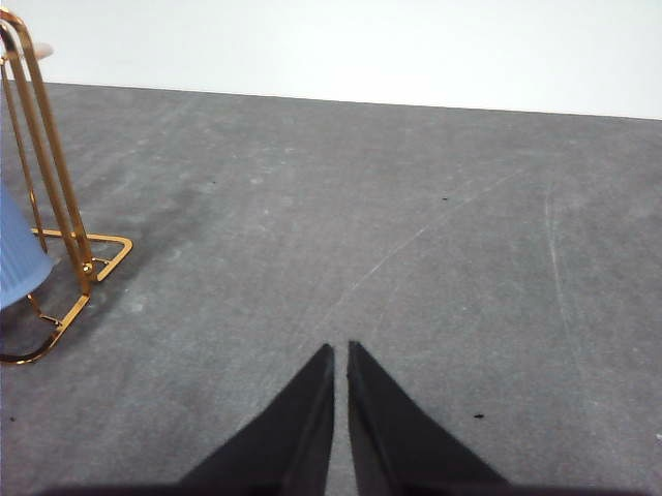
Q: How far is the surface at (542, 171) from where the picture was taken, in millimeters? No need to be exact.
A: 512
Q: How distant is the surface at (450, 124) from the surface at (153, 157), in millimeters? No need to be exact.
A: 378
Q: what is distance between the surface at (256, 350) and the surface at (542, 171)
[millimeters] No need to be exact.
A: 386
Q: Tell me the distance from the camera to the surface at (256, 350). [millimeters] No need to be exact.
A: 279
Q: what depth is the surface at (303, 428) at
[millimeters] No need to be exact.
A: 81
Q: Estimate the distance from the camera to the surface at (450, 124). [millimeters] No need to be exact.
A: 630
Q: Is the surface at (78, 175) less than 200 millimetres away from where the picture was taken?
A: Nope
